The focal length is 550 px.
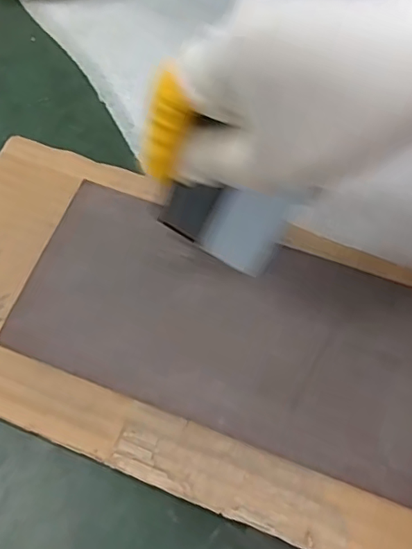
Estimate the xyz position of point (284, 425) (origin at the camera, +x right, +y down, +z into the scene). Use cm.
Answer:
(3.2, 5.9, 22.8)

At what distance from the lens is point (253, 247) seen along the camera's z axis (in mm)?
273

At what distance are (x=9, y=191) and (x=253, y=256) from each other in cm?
13.3

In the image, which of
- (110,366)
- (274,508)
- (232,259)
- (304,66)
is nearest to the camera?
(304,66)

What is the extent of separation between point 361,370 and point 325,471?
0.149 feet

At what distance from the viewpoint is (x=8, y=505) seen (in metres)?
0.217

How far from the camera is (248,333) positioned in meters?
0.250

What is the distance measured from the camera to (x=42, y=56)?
1.153ft

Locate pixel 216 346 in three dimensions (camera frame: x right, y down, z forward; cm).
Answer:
(0.5, 3.1, 24.6)

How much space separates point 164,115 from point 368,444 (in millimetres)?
150

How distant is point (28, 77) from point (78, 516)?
0.259 meters

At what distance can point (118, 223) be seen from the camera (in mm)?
278

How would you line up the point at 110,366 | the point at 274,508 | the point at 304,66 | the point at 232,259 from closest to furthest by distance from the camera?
the point at 304,66
the point at 274,508
the point at 110,366
the point at 232,259

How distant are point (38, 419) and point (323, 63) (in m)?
0.174

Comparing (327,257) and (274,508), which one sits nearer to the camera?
(274,508)

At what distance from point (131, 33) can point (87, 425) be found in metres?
0.257

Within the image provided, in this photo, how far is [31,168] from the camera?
11.61 inches

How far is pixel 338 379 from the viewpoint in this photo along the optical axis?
239 millimetres

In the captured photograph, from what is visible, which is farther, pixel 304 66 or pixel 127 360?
pixel 127 360

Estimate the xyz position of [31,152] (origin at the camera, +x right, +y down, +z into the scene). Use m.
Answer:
(-0.097, -0.069, 0.300)

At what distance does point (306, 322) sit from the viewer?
0.834 ft

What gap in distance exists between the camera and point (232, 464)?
0.221m

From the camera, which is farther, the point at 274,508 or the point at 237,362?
the point at 237,362
